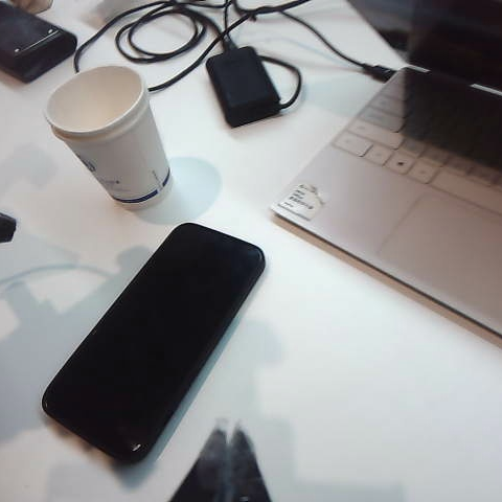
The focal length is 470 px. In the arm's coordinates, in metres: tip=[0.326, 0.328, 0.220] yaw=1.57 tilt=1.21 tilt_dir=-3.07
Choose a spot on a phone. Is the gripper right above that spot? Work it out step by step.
Phone: at (155, 337)
Where the gripper would land: below the picture
Error right in the picture ~ -0.100 m
Error up in the picture ~ 0.113 m
Picture right, in the arm's axes = (cos(yaw), sin(yaw)) = (cos(1.57), sin(1.57)) = (0.001, 1.000)
Picture up, in the arm's axes = (-sin(yaw), cos(yaw)) = (-1.000, 0.001)
Move = error right * picture right + error up * picture up = -0.100 * (0.001, 1.000) + 0.113 * (-1.000, 0.001) = (-0.113, -0.100) m
New position = tip + move = (0.326, 0.328) + (-0.113, -0.100) = (0.213, 0.228) m
Length of the move = sqrt((-0.113)**2 + (-0.100)**2) = 0.151 m
Lined up (within 0.02 m)? 0.151 >= 0.02, so no
